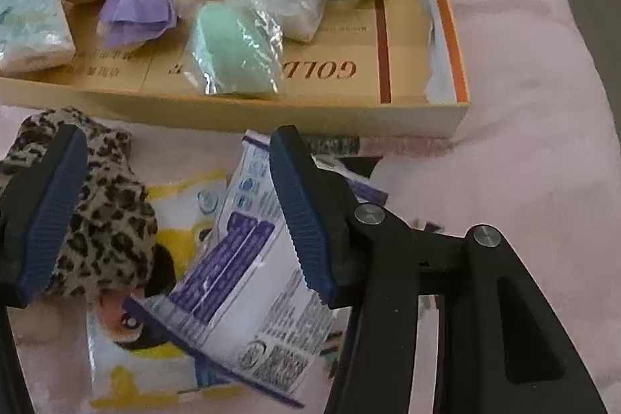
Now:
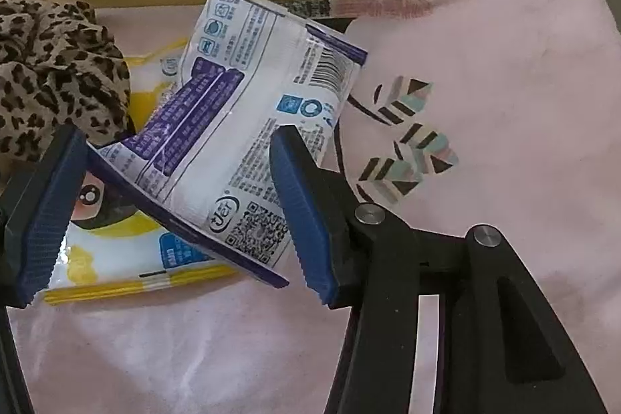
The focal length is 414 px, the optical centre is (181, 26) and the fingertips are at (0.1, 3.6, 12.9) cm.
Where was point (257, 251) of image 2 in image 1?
[278, 382]
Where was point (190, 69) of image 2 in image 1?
[226, 224]
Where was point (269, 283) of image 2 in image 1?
[287, 405]
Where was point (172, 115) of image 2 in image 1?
[210, 271]
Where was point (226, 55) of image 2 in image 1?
[258, 209]
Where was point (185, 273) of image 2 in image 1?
[216, 392]
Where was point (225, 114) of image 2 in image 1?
[257, 266]
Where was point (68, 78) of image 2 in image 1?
[101, 230]
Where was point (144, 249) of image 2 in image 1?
[181, 372]
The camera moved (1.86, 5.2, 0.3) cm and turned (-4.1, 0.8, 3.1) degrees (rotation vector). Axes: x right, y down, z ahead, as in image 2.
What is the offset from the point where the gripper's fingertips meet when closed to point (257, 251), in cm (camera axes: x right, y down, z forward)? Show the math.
Match in image 1: (278, 382)
Lens distortion: too large to triangulate
Estimated depth ~ 11.2 cm
Right of the camera ~ 2.3 cm
Down from the camera ~ 6.9 cm
Offset = (right, down, depth) - fingertips = (2.3, 6.9, 11.2) - (0.1, 3.6, 12.9) = (2.2, 3.3, -1.7) cm
Is that point where the fingertips would close? no
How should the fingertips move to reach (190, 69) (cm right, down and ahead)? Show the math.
Match in image 1: (226, 224)
Lens distortion: too large to triangulate
Estimated depth ~ 16.2 cm
Right of the camera = (x - centre x) * depth / focal length = (190 - 181) * 16.2 / 414 = 0.4 cm
Down from the camera = (y - centre y) * depth / focal length = (69 - 26) * 16.2 / 414 = 1.7 cm
Offset = (right, down, depth) - fingertips = (0.4, 1.7, 16.2) - (0.1, 3.6, 12.9) = (0.3, -1.9, 3.3) cm
Is that point where the fingertips would close? no
